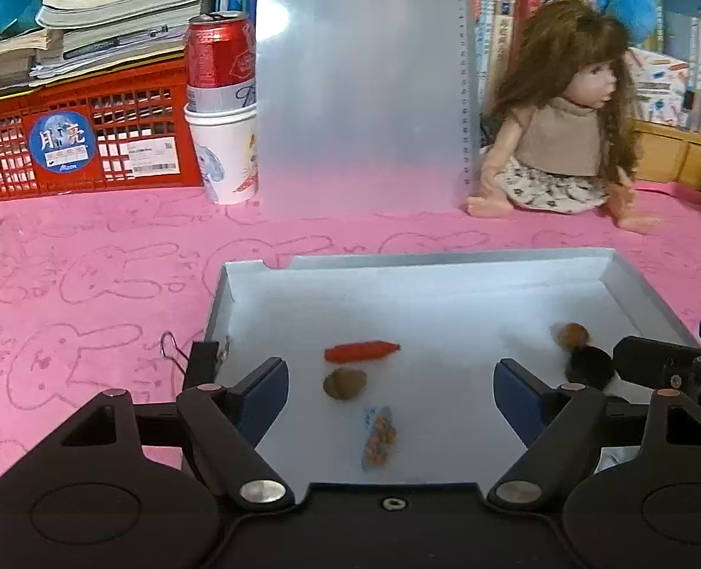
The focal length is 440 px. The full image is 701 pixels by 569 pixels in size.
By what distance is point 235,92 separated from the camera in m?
0.356

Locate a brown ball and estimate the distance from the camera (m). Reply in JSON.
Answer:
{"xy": [571, 333], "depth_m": 0.263}

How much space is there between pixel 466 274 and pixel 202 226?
245mm

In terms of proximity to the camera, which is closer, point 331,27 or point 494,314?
point 494,314

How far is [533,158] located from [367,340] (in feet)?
0.962

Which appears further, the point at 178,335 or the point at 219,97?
the point at 219,97

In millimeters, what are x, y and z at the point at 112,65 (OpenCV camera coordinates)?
(-247, -214, 353)

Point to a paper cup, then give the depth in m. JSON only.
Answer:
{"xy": [223, 157], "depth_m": 0.392}

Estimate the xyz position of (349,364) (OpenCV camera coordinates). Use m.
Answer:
(-0.001, 0.048, 0.259)

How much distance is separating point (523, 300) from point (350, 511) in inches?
10.95

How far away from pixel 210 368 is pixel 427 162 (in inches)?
11.81

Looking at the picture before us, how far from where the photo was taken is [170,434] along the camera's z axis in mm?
90

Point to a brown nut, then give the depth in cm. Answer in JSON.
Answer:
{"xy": [345, 384], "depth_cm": 23.6}

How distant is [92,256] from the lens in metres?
0.350

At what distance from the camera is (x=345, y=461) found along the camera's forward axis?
210mm

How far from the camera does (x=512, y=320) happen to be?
0.948 feet

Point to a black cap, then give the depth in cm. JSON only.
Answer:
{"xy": [589, 366], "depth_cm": 24.4}

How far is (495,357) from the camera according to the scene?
0.864 ft

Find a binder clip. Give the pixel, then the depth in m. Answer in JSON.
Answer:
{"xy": [202, 361], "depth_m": 0.217}

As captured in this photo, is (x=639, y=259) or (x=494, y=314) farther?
(x=639, y=259)

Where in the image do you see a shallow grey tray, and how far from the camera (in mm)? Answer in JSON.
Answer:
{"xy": [426, 265], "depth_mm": 302}

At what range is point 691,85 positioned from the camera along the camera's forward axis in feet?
1.396

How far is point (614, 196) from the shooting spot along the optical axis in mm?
409
